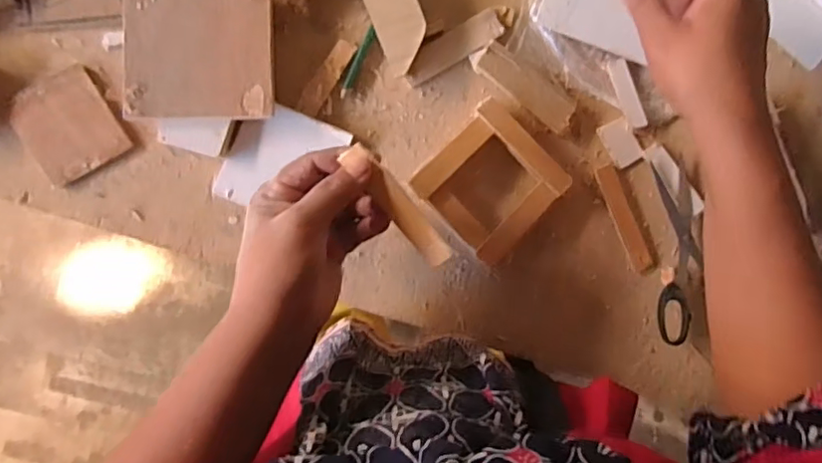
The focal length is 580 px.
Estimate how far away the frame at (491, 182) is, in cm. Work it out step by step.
Opposite edges: (449, 228), (537, 139)
True span: about 10.1 cm
Span in the image = sqrt((537 - 449)^2 + (228 - 139)^2) = 125 px
Depth = focal length * true span / span in the image = 580 * 10.1 / 125 = 46.9 cm
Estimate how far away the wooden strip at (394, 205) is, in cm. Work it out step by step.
Opposite edges: (347, 147), (447, 261)
True span: about 10.0 cm
Span in the image = sqrt((447 - 347)^2 + (261 - 147)^2) = 152 px
Depth = focal length * true span / span in the image = 580 * 10.0 / 152 = 38.2 cm
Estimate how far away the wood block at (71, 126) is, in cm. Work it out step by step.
Opposite edges: (36, 80), (94, 173)
True span: about 8.2 cm
Span in the image = sqrt((94 - 36)^2 + (173 - 80)^2) = 110 px
Depth = focal length * true span / span in the image = 580 * 8.2 / 110 = 43.2 cm
